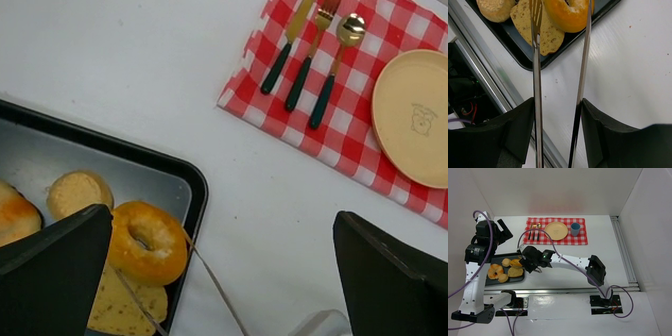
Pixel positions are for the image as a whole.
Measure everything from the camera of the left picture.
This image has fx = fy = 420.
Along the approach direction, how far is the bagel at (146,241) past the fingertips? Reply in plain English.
Along where the gripper points, the separation between its tips and the bagel at (146,241) is 14.2 centimetres.

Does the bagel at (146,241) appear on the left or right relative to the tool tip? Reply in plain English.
In this image, the bagel at (146,241) sits on the gripper's left.

